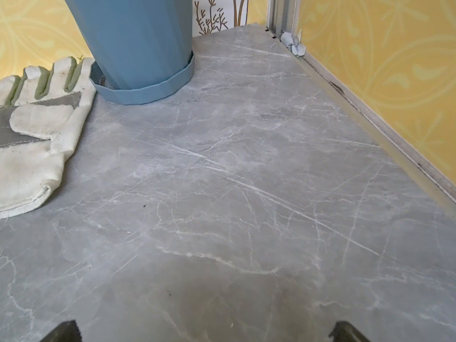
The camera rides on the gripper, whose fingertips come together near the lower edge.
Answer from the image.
<question>Ignoring left-right and up-down, how far ahead of the fingers along the gripper's pointing direction is the soiled white-and-grey work glove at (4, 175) (inches)?</question>
<answer>~6.5 inches.</answer>
<question>I'm aiming for the soiled white-and-grey work glove: left or right from here?</question>
<answer>Left.</answer>
